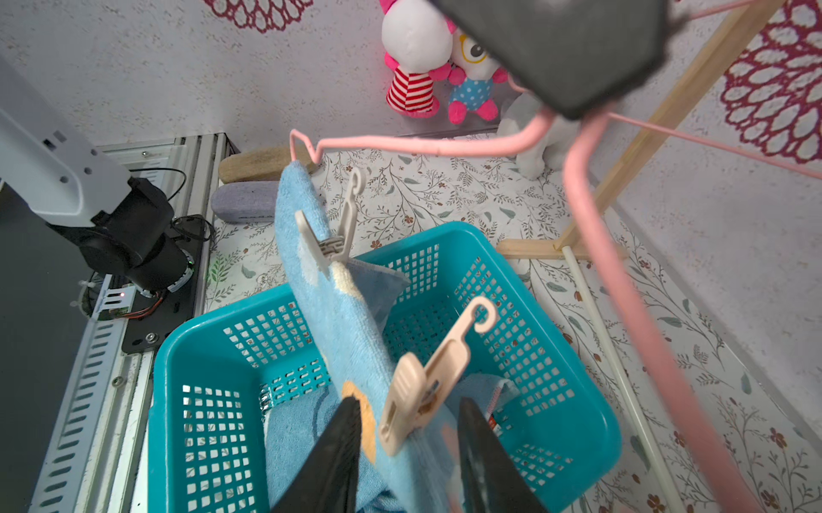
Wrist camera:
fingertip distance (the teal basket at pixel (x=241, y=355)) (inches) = 11.6
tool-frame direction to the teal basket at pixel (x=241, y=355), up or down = down
